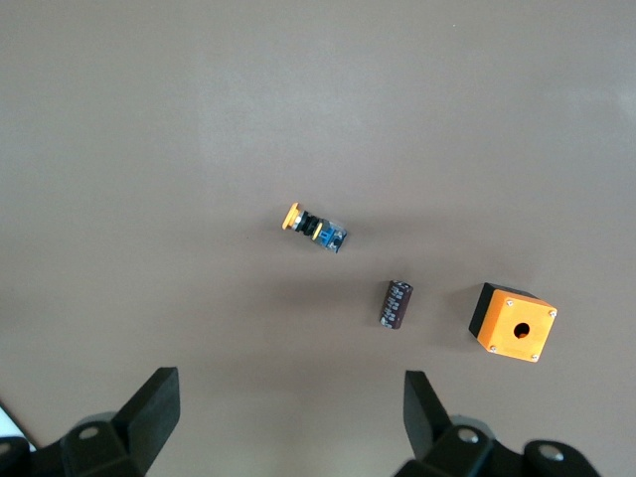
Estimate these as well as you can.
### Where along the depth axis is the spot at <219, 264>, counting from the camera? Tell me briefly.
20.9 inches from the camera.

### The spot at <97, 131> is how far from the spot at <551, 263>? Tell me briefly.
Straight line: 25.1 inches.

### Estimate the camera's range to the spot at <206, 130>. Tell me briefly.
About 19.5 inches from the camera.

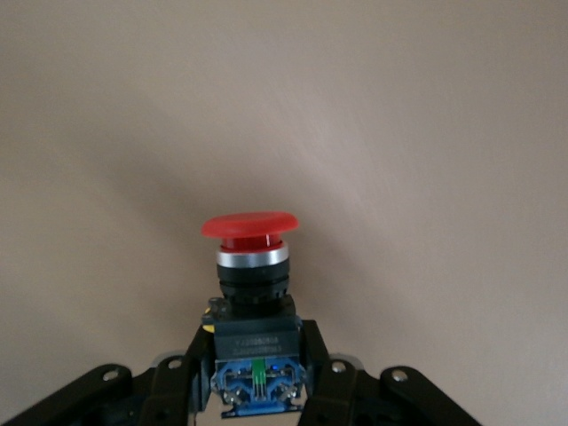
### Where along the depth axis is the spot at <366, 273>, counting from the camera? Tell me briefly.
9.4 inches from the camera.

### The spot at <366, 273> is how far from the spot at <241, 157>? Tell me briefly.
Straight line: 4.6 inches.

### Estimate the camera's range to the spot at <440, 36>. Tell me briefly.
About 8.7 inches from the camera.

